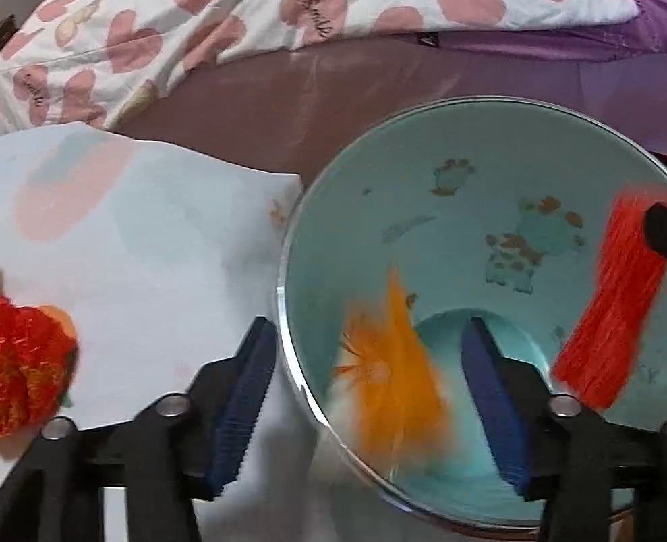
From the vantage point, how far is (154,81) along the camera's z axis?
56.7cm

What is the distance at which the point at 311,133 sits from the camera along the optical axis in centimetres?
66.8

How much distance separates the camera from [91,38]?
1.840 feet

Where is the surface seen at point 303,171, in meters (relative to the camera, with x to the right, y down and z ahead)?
(-0.054, -0.177, 0.727)

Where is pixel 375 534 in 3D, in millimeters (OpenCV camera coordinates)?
(12, 94, 125)

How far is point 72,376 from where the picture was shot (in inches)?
5.88

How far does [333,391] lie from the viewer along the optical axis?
163 millimetres

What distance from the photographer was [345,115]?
0.645m

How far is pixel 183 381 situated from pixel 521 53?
65.0 cm

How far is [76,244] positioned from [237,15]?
0.523 m

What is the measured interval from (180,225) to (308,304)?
69 mm

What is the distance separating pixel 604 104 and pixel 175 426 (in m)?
0.832

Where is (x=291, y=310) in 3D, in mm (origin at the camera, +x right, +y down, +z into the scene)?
(-17, 16, 170)

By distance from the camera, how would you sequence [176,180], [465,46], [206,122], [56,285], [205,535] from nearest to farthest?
[205,535] < [56,285] < [176,180] < [465,46] < [206,122]

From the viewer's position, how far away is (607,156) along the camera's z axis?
0.196m

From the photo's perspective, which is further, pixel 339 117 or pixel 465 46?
pixel 339 117

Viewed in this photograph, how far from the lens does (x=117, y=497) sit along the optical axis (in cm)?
12.2

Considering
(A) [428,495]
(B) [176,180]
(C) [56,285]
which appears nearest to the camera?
(A) [428,495]

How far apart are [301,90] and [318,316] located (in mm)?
504

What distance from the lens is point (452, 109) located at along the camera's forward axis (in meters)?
0.217

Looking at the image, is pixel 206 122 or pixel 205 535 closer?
pixel 205 535

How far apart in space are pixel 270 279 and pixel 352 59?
505 millimetres
